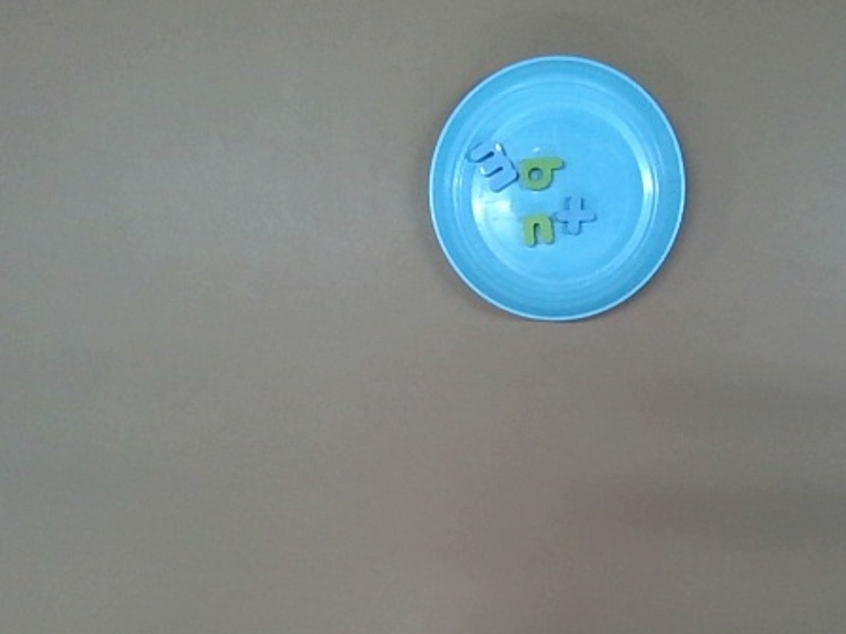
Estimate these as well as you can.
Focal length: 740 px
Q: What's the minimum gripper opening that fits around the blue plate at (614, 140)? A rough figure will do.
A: I'd say 20 cm.
